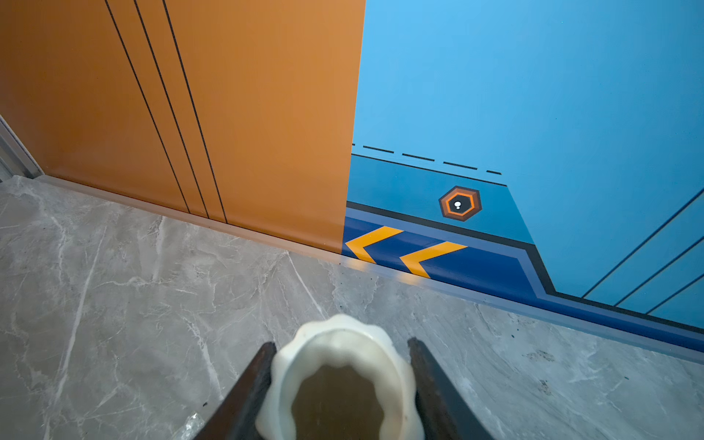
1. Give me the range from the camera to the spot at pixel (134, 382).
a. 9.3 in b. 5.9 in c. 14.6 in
a
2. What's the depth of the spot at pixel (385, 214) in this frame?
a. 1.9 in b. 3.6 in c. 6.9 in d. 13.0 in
d
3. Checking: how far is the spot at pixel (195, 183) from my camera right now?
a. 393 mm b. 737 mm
a
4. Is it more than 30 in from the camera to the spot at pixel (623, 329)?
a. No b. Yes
a
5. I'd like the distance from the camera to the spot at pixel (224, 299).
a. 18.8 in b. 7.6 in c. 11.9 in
c
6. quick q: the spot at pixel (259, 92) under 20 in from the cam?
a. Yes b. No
a
